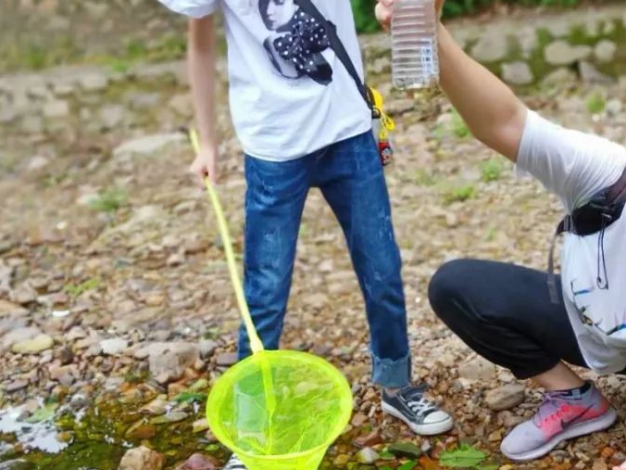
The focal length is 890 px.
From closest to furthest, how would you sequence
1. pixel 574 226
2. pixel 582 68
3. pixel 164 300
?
pixel 574 226 < pixel 164 300 < pixel 582 68

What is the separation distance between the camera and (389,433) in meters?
2.57

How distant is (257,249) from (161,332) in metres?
1.14

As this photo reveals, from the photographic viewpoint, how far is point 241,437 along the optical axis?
7.02 feet

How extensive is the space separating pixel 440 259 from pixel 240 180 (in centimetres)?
166

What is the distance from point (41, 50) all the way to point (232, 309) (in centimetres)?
527

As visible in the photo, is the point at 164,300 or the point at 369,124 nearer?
the point at 369,124

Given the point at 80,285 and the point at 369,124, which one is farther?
the point at 80,285

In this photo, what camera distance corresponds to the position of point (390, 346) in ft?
8.23

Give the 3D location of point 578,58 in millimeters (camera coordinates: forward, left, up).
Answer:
(5605, -1706, 1131)

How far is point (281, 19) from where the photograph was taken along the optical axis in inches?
87.1

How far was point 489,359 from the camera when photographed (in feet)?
8.03

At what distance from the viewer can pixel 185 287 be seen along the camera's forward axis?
3.76 m

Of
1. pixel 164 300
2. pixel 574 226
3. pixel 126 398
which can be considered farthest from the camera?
pixel 164 300

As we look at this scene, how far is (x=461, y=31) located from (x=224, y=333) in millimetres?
3408

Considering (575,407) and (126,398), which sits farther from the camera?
(126,398)

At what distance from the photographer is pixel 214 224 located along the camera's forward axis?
446cm

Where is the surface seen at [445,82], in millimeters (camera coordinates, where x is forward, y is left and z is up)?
(1969, -298, 341)

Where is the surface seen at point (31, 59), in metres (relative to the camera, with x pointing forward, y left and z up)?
(7.92, 2.48, 1.55)

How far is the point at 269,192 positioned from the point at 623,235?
0.87 m

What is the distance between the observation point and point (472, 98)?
2.00 metres

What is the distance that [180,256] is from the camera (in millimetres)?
4092

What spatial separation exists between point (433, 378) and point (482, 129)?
101 centimetres
